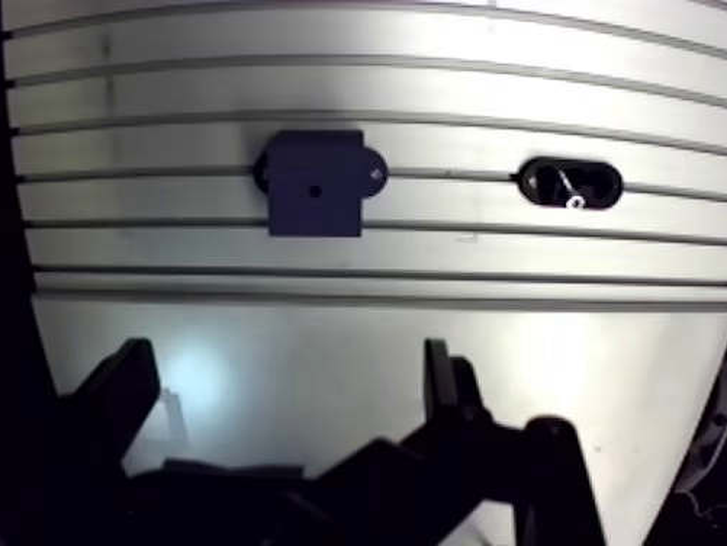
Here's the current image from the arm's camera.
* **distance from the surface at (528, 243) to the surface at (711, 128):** 22.9 centimetres
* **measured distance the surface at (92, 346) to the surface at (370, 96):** 39.0 centimetres
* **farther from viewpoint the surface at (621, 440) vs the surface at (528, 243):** the surface at (621, 440)
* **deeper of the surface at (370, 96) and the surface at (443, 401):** the surface at (370, 96)
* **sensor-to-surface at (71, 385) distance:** 57.6 centimetres
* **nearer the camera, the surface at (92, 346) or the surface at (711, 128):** the surface at (711, 128)
